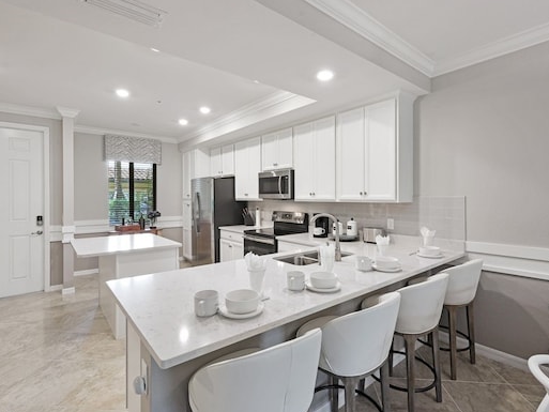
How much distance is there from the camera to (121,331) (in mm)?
2947

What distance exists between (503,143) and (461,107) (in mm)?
486

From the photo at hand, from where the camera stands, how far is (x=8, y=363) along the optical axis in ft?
8.25

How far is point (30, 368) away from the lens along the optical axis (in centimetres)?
243

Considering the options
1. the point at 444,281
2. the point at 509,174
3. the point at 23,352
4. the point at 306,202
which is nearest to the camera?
the point at 444,281

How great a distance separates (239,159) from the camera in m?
4.80

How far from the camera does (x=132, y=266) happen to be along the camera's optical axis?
3.01 meters

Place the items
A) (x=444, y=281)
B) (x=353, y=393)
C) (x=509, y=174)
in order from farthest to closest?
(x=509, y=174)
(x=444, y=281)
(x=353, y=393)

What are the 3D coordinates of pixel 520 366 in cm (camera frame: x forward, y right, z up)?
(226, 196, -128)

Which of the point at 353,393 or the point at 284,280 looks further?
the point at 284,280

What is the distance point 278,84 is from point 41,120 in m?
3.80

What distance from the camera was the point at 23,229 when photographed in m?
4.19

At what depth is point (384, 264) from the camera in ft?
6.37

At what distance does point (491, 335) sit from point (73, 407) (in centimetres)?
322

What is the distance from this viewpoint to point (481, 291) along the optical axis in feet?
8.15

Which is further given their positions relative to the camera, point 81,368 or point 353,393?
point 81,368

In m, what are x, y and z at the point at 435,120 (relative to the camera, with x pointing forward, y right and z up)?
(2.73, 1.55, 0.83)

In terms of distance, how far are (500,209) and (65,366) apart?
3.81 metres

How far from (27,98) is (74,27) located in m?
2.33

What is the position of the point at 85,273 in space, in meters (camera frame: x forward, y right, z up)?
(5.20, -3.31, -1.18)

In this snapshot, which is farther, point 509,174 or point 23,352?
point 23,352

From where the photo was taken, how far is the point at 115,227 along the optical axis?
541 centimetres

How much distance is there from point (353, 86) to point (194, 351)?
2440 mm
